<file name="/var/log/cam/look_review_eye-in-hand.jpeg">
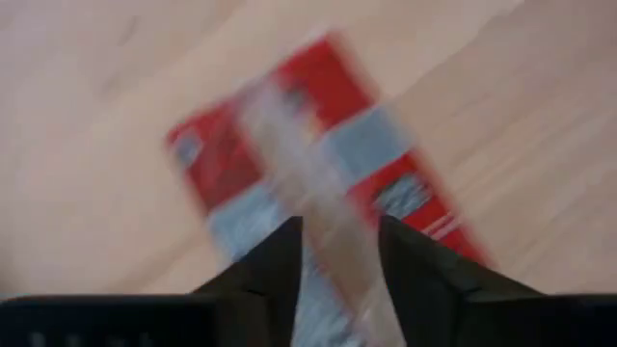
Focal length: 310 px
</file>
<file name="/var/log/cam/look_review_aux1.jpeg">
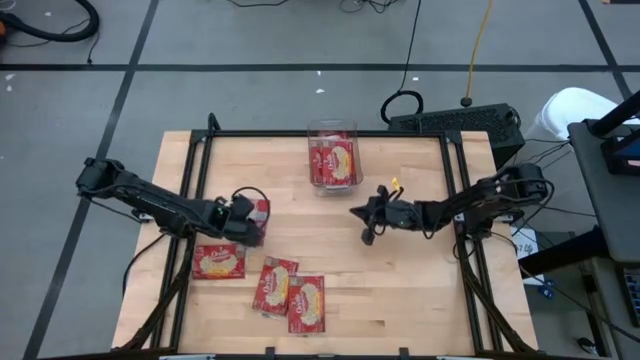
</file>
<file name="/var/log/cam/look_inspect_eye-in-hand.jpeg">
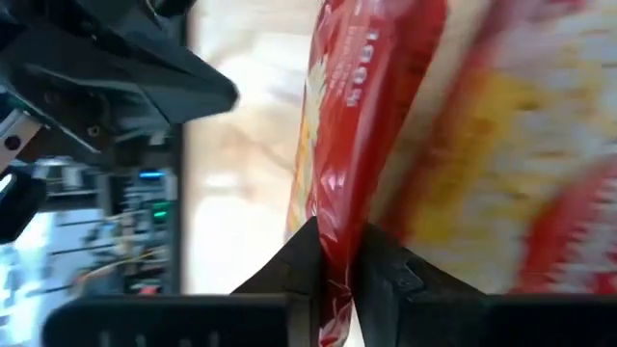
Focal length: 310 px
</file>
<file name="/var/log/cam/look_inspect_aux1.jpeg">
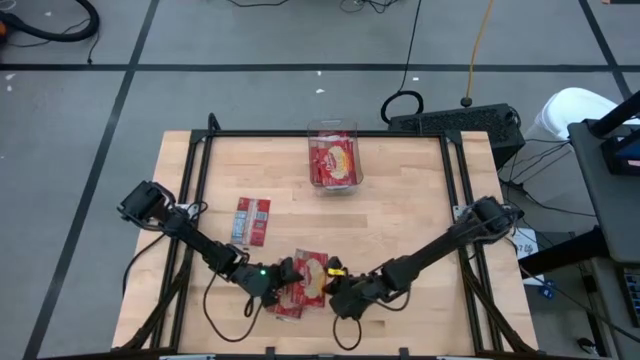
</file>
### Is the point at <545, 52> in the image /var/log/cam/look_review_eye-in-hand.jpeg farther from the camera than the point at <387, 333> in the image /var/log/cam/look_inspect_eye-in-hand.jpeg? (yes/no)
Yes

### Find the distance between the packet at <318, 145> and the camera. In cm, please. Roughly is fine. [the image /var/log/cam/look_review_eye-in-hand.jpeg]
16

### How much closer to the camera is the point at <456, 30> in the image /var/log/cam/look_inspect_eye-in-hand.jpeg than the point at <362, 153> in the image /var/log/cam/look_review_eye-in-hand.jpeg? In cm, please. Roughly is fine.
3

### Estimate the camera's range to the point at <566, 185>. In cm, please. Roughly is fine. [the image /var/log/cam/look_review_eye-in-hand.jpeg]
16

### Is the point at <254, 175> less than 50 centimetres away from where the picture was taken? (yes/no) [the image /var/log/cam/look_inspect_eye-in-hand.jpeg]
Yes

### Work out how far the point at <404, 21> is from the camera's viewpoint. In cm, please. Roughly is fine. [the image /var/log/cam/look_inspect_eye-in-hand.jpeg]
8

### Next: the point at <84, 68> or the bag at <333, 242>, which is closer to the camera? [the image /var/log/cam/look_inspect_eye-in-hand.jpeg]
bag at <333, 242>

